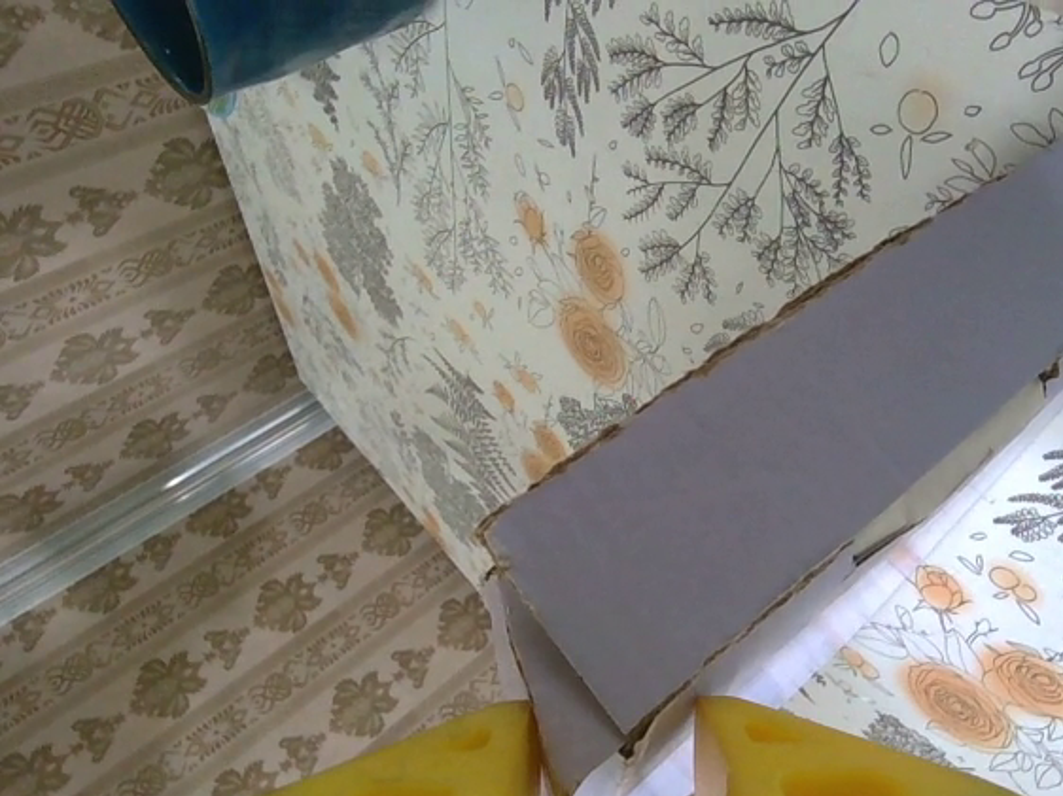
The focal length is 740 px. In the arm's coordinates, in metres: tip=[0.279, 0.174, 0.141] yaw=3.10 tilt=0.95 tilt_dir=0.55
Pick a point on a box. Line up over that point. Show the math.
Box: pixel (674, 568)
Spot straight below the gripper: (620, 734)
Error right in the image ≈ -0.007 m, ignoring height (the point only appears right of the landing spot because of the viewpoint)
Error up in the image ≈ 0.018 m
Image right, in the arm's axes = (cos(yaw), sin(yaw)) = (cos(3.10), sin(3.10)) = (-0.999, 0.042)
Image up, in the arm's axes = (-sin(yaw), cos(yaw)) = (-0.042, -0.999)
Move = error right × image right + error up × image up = -0.007 × (-0.999, 0.042) + 0.018 × (-0.042, -0.999) = (0.006, -0.018) m
Goal = tip + move = (0.279, 0.174) + (0.006, -0.018) = (0.285, 0.156) m
Distance to move = √(0.006² + (-0.018)²) = 0.019 m
Lined up before the move (within 0.02 m)? 0.019 < 0.02, so yes
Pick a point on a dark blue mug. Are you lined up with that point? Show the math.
Dark blue mug: pixel (212, 48)
Spot straight below the gripper: (620, 734)
Error right in the image ≈ -0.211 m
Error up in the image ≈ 0.006 m
Image right, in the arm's axes = (cos(yaw), sin(yaw)) = (cos(3.10), sin(3.10)) = (-0.999, 0.042)
Image up, in the arm's axes = (-sin(yaw), cos(yaw)) = (-0.042, -0.999)
Move = error right × image right + error up × image up = -0.211 × (-0.999, 0.042) + 0.006 × (-0.042, -0.999) = (0.211, -0.015) m
Goal = tip + move = (0.279, 0.174) + (0.211, -0.015) = (0.490, 0.159) m
Distance to move = √(0.211² + (-0.015)²) = 0.212 m
Lined up (within 0.02 m)? 0.212 ≥ 0.02, so no
